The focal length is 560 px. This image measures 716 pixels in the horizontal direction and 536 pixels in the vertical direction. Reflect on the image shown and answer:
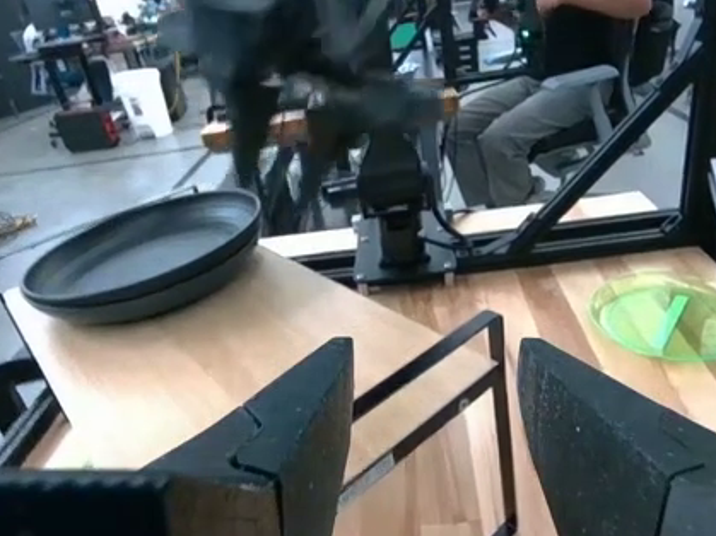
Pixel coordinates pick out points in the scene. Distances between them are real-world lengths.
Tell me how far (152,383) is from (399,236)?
382 millimetres

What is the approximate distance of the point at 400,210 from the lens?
656 mm

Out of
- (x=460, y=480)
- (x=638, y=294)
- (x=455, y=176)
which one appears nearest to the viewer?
(x=460, y=480)

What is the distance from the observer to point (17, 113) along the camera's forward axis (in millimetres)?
5364

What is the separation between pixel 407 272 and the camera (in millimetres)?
682

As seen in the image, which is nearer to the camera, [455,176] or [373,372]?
[373,372]

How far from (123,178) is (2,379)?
12.510 feet

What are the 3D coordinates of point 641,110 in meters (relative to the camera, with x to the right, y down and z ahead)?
(0.318, -0.177, 0.597)

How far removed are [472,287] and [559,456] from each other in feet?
1.938

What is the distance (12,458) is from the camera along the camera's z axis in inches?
20.77

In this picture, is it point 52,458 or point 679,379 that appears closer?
point 679,379

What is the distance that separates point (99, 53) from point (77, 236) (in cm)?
523.5

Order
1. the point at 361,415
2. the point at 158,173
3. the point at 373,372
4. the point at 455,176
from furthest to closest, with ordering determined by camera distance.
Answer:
1. the point at 158,173
2. the point at 455,176
3. the point at 373,372
4. the point at 361,415

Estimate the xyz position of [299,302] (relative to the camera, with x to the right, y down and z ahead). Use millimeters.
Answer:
(-42, 26, 413)

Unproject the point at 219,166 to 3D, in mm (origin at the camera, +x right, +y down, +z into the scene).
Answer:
(-974, -721, 3985)

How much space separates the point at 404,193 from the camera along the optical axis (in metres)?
0.625

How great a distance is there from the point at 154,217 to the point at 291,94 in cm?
20.6

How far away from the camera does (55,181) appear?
14.024ft

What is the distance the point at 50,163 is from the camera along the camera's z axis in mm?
4715

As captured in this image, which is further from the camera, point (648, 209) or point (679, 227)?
point (648, 209)

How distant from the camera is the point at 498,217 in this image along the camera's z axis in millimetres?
812

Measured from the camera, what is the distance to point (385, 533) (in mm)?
400

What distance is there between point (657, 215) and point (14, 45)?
232.44 inches
